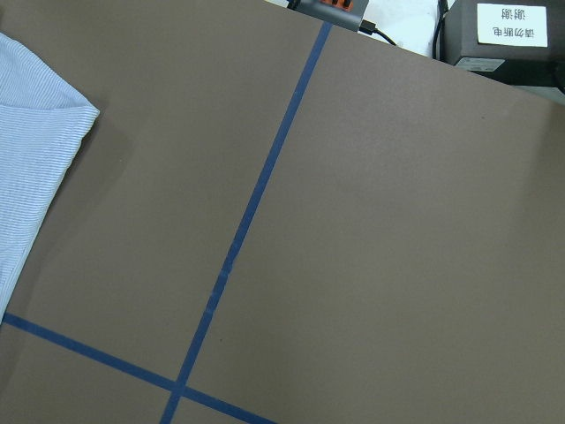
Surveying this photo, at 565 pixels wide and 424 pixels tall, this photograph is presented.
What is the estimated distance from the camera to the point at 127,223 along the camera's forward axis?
0.410 metres

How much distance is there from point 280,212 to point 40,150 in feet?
0.800

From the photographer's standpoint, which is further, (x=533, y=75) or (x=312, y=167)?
(x=533, y=75)

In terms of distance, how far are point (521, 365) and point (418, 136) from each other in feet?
0.798

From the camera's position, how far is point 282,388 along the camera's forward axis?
389 millimetres

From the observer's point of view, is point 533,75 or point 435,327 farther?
point 533,75

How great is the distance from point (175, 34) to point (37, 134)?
175 mm

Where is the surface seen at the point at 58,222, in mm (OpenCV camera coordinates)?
(-227, 12, 412)

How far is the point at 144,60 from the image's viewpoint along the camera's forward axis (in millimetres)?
431

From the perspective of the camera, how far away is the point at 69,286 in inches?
15.84

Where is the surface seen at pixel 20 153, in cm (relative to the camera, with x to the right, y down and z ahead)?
(-26.6, -5.8, 41.2)

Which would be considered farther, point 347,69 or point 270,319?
point 347,69

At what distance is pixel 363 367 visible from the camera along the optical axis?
390mm

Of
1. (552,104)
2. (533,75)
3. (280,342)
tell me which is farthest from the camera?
(533,75)

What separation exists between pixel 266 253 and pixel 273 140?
0.115 metres

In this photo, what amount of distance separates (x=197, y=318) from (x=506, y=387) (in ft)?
0.993

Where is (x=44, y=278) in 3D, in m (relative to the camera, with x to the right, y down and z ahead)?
(-0.237, 0.067, 0.404)

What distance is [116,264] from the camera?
0.404 meters

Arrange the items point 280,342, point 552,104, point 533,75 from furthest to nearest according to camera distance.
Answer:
point 533,75, point 552,104, point 280,342

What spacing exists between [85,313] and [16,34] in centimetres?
30.8

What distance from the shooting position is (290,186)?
1.352ft

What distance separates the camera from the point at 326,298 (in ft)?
1.308

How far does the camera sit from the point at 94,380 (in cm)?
39.1
